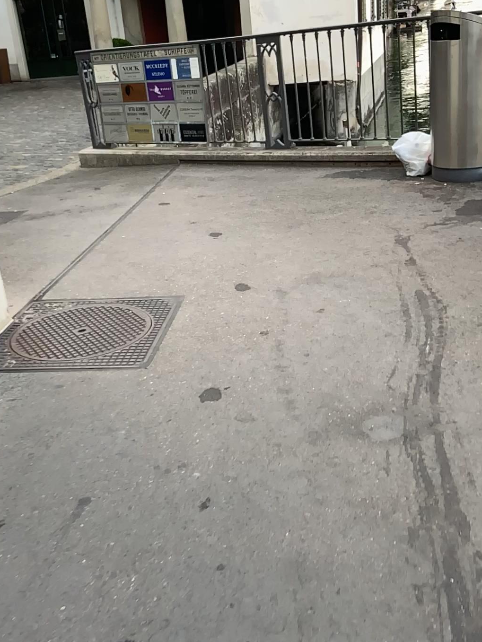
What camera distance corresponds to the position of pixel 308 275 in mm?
3992

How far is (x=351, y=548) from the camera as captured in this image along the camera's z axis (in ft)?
6.64

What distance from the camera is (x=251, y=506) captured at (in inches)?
88.0

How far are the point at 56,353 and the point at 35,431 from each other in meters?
0.69

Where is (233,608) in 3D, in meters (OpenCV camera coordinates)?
(-0.02, 0.71, 1.87)

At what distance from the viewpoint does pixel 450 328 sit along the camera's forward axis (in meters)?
3.18

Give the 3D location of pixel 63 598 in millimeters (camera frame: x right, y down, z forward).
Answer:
(-455, 713, 1950)

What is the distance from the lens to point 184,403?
2851mm

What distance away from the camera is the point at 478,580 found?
1865mm

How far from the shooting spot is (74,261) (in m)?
4.59

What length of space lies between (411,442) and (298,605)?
0.78 meters

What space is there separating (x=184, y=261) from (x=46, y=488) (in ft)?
7.25

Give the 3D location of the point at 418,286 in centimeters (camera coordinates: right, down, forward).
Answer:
(87, -17, 368)

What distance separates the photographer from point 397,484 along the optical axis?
2.25 meters

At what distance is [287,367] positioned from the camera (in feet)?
9.93

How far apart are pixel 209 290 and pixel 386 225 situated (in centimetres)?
138
